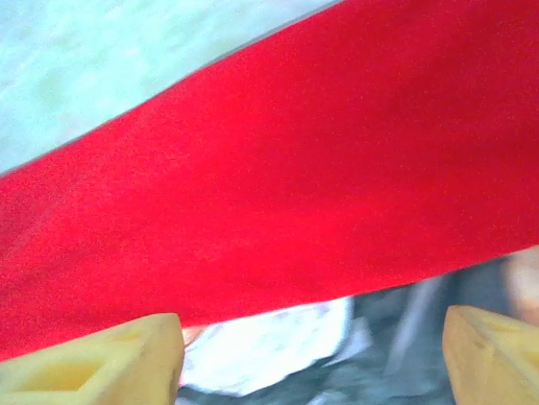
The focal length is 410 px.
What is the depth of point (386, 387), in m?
0.16
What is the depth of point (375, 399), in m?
0.16
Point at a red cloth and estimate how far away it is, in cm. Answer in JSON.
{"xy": [438, 125], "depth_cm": 15.9}
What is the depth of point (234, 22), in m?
0.21
